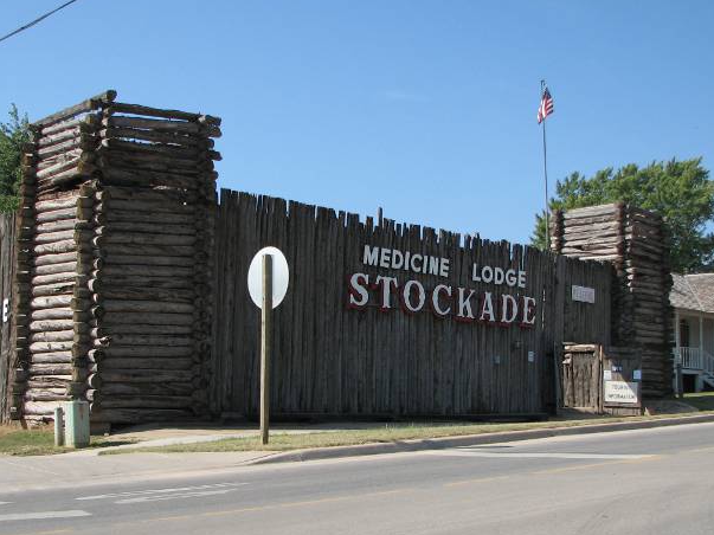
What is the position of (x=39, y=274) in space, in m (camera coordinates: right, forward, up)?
(-6.76, 19.84, -0.14)

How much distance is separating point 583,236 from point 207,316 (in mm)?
16754

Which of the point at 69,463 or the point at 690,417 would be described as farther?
the point at 690,417

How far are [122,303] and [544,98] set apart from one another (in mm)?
22918

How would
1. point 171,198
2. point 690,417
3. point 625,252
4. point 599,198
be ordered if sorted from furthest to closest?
point 599,198
point 625,252
point 690,417
point 171,198

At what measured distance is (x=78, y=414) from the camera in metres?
16.4

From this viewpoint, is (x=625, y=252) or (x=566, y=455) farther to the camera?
(x=625, y=252)

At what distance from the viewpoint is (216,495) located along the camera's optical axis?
10494mm

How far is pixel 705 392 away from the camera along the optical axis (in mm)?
44424

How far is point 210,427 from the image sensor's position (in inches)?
739

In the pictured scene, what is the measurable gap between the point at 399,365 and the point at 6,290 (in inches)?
373

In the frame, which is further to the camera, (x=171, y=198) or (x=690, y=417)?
(x=690, y=417)

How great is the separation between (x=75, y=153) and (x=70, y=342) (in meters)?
3.94

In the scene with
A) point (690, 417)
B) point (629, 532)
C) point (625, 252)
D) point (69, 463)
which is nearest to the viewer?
point (629, 532)

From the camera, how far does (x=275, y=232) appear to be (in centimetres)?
2101

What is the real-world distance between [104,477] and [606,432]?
38.0ft

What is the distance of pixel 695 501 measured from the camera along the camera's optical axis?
9.59 m

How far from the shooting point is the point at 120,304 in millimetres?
18552

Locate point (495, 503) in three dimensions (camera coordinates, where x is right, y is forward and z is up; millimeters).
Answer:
(1399, 9498, -2387)

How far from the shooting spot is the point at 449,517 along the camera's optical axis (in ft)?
28.5

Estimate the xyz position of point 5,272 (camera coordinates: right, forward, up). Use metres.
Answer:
(-8.03, 21.24, -0.12)

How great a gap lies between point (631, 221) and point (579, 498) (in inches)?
887

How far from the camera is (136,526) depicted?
843cm
